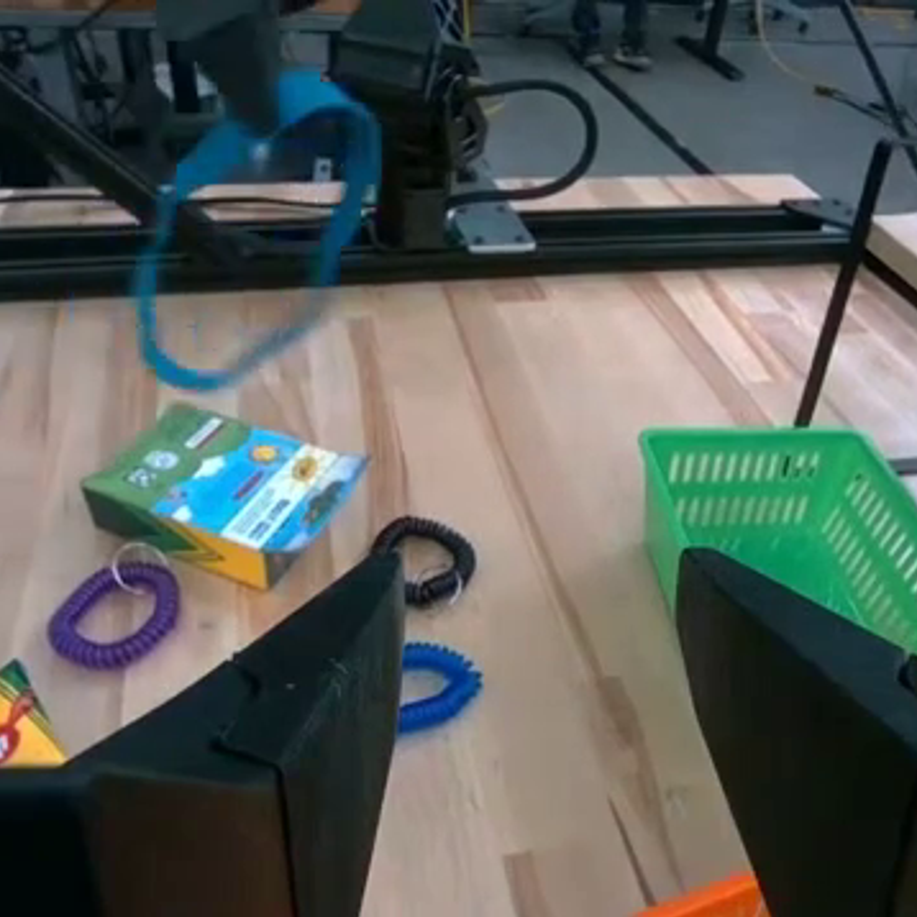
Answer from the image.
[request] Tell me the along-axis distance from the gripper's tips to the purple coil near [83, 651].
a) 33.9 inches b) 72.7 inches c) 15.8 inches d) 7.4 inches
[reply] d
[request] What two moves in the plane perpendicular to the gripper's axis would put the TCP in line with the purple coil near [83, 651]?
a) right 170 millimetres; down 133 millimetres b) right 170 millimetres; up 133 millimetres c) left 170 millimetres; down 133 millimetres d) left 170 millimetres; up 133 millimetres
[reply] c
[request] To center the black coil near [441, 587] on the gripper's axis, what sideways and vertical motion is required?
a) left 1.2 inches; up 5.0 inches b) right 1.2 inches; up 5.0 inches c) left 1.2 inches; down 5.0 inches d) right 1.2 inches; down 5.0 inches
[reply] c
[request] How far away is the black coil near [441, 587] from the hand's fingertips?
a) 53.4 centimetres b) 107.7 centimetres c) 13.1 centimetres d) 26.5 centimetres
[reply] d
